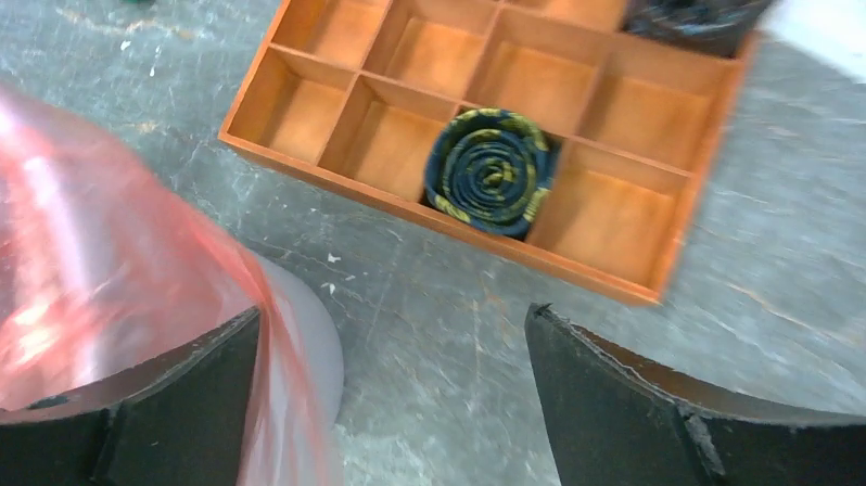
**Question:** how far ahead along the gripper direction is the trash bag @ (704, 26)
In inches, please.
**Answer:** 8.4 inches

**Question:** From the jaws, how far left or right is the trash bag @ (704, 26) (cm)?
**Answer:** right: 18.8 centimeters

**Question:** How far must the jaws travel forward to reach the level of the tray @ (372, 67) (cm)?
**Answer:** 27.7 centimeters

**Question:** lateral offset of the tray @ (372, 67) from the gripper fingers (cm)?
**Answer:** left: 2.3 centimeters

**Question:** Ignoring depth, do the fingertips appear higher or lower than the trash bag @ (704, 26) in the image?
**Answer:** lower

